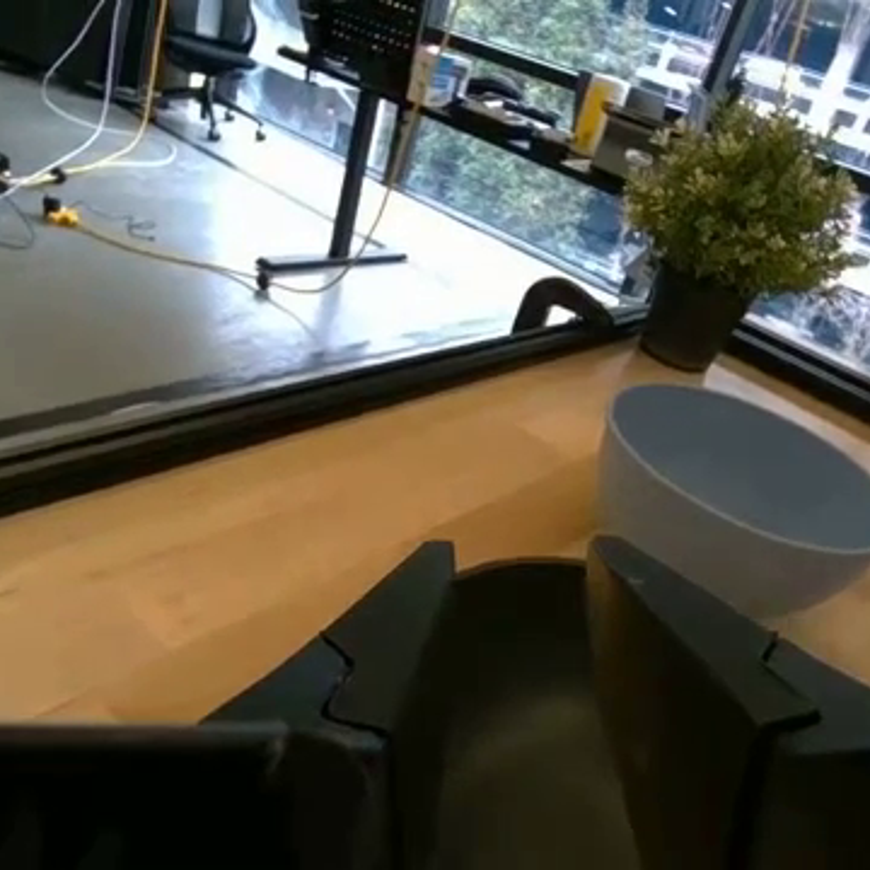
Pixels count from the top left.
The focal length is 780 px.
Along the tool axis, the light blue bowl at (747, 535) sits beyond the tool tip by 0.20 metres.
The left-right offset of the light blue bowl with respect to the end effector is 0.12 metres to the right.
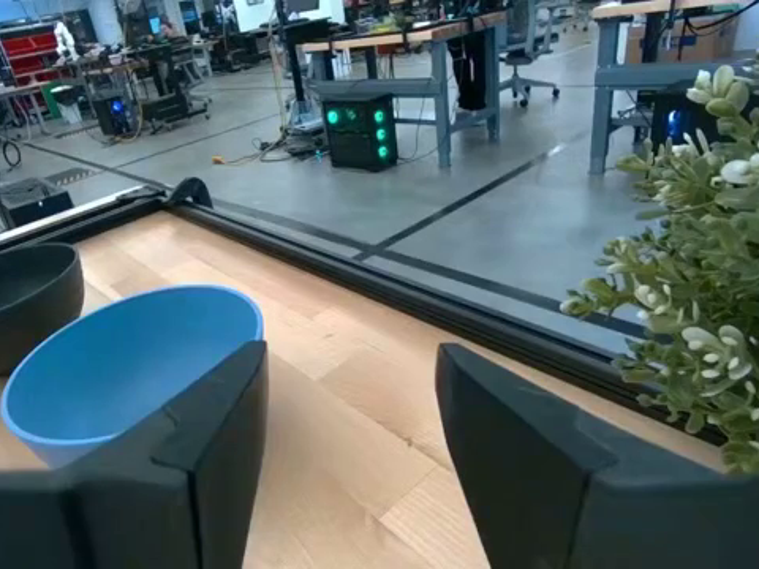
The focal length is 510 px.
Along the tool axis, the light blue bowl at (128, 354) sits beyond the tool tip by 0.21 metres.
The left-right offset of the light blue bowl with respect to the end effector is 0.14 metres to the left.
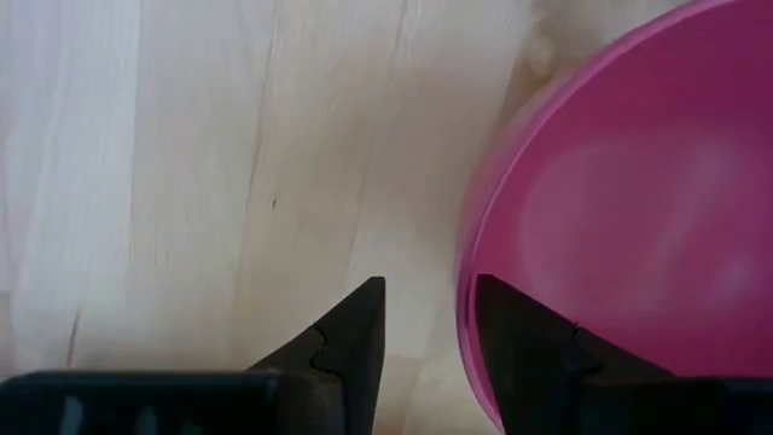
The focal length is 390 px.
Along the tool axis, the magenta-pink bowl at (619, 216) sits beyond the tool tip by 0.06 metres.
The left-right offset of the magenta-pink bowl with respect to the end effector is 0.09 metres to the right.
